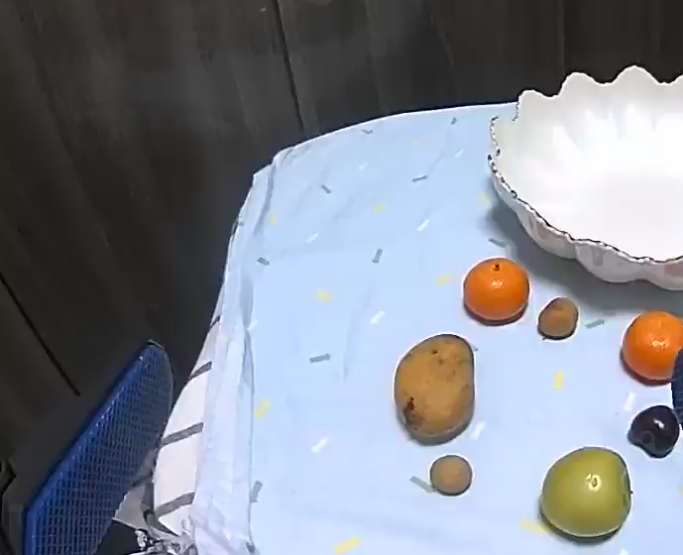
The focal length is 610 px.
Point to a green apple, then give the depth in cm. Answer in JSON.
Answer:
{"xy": [585, 492], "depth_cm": 26.8}

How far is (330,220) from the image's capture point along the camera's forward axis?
0.540 metres

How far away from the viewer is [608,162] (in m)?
0.523

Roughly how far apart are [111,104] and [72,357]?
1.058 ft

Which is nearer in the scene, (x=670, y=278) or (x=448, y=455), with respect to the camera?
(x=448, y=455)

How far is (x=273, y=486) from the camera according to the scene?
35.1 cm

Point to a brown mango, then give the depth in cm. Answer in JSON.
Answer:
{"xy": [434, 388], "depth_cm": 34.7}

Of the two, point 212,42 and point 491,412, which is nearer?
point 491,412

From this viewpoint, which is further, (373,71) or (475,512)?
(373,71)

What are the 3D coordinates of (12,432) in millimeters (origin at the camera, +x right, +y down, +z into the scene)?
(-442, 223, 718)

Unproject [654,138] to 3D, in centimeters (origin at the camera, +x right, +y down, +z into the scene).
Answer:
(29.8, -12.6, 51.5)

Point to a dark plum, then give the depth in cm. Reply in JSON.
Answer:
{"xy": [654, 429], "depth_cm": 30.5}

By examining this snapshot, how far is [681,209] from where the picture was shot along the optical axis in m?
0.455

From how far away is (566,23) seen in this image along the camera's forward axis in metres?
0.809

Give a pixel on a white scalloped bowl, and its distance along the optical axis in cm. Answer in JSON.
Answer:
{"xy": [657, 179], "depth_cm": 49.0}

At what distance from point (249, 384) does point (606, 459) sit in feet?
0.770

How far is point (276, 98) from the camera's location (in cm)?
66.5

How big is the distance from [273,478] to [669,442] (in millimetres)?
230

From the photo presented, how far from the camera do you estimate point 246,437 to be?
0.381 meters

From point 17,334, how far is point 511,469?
581 millimetres

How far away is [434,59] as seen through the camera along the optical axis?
2.423 ft
